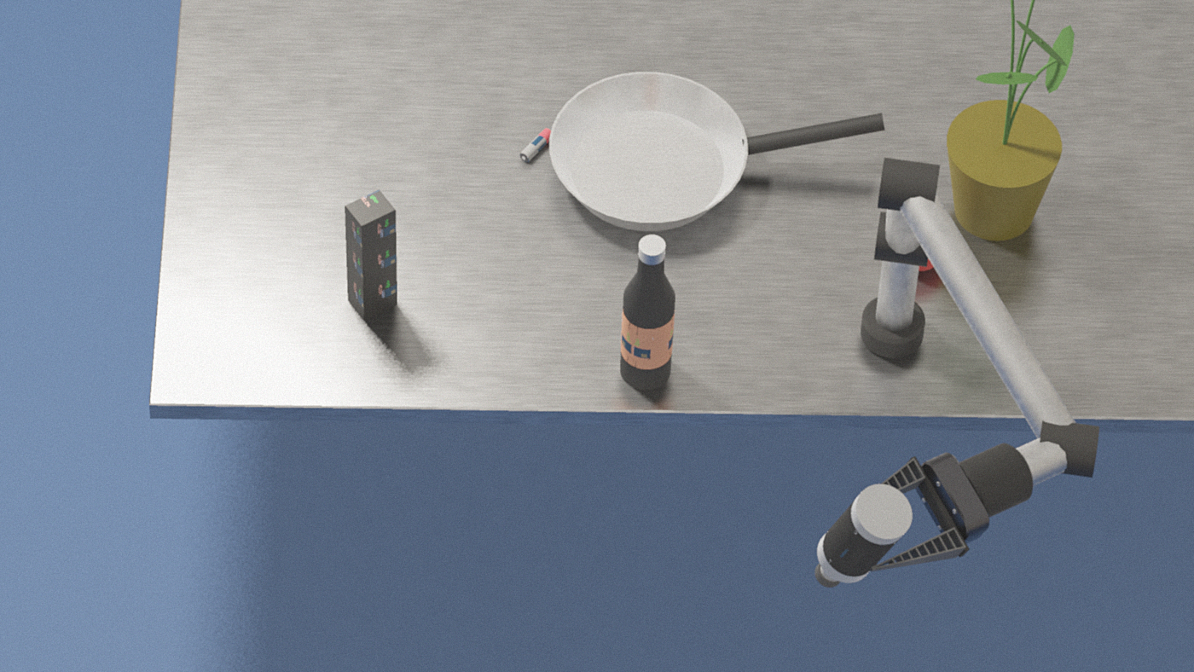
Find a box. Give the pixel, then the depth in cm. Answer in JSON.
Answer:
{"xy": [371, 254], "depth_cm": 509.2}

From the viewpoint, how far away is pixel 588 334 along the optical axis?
203.76 inches

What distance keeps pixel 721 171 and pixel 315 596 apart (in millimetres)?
922

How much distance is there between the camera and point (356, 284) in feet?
16.87

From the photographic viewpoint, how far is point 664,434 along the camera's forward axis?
19.799 feet

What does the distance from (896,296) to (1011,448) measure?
47.2 centimetres

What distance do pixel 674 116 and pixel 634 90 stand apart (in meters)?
0.06

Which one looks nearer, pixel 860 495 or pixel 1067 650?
pixel 860 495

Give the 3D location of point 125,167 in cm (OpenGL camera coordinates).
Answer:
(-67.7, 24.2, -630.6)

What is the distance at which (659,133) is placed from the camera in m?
5.37

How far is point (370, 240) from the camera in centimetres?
507.0

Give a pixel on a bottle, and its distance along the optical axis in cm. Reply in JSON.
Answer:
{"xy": [647, 320], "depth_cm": 502.3}

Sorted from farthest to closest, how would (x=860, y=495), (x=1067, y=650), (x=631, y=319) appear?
(x=1067, y=650) > (x=631, y=319) > (x=860, y=495)

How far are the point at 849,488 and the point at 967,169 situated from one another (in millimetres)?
902

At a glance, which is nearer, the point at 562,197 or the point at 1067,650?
the point at 562,197

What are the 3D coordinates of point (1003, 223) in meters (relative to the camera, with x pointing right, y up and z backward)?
(0.485, 0.134, -5.244)

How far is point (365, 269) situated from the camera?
5.11m

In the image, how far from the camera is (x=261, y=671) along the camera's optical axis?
5.78m

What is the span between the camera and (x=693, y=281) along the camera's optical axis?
5229mm
